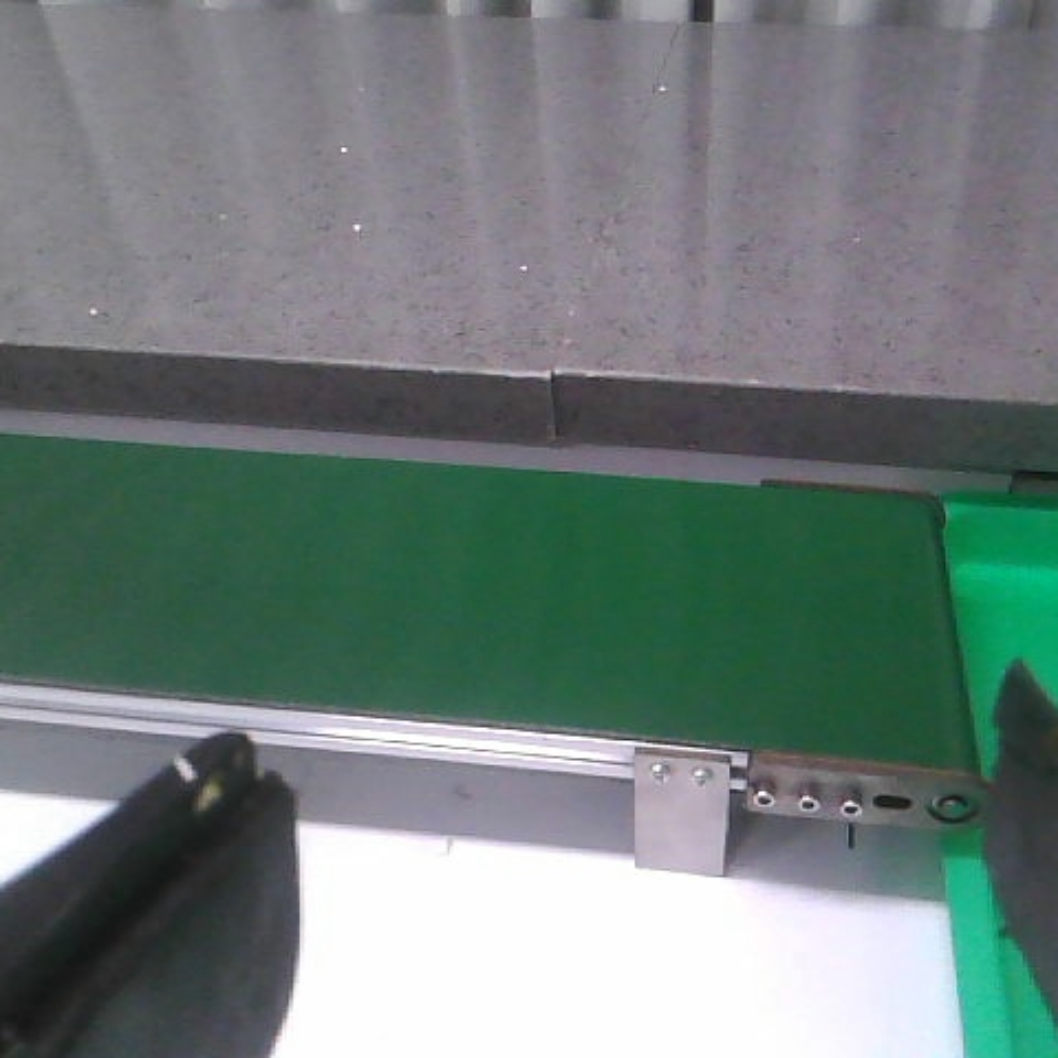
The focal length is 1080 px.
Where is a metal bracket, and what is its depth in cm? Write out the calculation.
Pixel: (686, 810)
Endpoints: (633, 812), (730, 812)
Apparent size = 730 − 633 = 97 px
Physical size ≈ 3.5 cm
Depth = focal length × physical size ÷ apparent size = 1080 × 3.5 ÷ 97 = 39.0 cm
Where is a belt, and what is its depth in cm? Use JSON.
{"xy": [419, 585], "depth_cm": 43.8}
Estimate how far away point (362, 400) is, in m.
0.54
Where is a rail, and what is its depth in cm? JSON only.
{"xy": [351, 741], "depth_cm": 39.2}
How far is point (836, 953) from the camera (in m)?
0.39
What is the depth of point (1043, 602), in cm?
52.4
